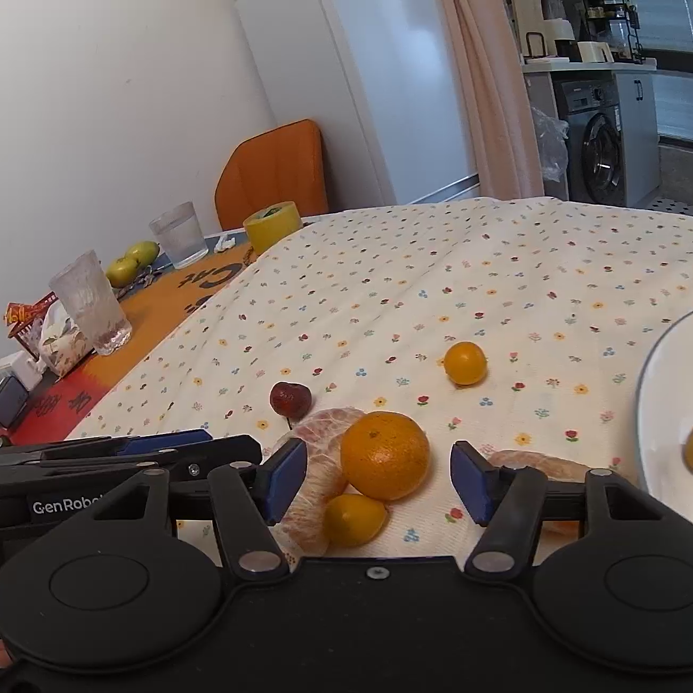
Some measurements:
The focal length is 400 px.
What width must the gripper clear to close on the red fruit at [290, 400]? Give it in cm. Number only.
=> 2.7
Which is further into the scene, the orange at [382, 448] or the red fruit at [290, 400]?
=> red fruit
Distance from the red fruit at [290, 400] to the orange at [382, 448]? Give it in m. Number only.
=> 0.086
